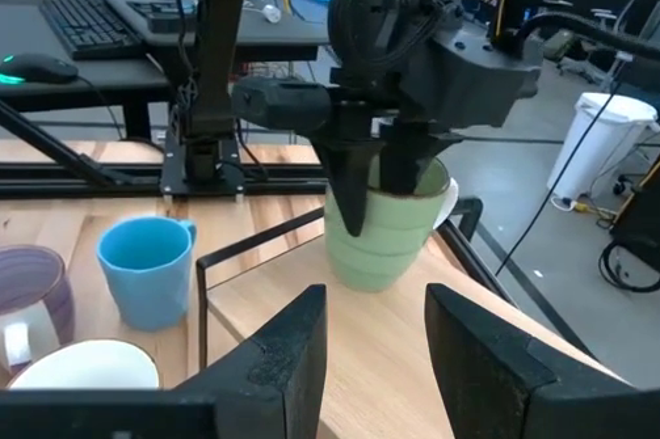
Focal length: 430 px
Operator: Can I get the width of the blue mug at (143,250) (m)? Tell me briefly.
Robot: The real width of the blue mug at (143,250) is roughly 0.083 meters.
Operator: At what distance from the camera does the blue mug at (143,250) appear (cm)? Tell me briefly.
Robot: The blue mug at (143,250) has a depth from the camera of 47.1 centimeters.
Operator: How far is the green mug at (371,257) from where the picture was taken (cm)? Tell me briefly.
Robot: Measured from the camera, the green mug at (371,257) is 32.1 centimeters away.
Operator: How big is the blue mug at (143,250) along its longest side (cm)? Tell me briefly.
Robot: The real-world length of the blue mug at (143,250) comes to approximately 12.1 centimeters.
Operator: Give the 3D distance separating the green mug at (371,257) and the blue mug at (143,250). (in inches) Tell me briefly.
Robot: Straight-line distance, the green mug at (371,257) to the blue mug at (143,250): 11.2 inches.
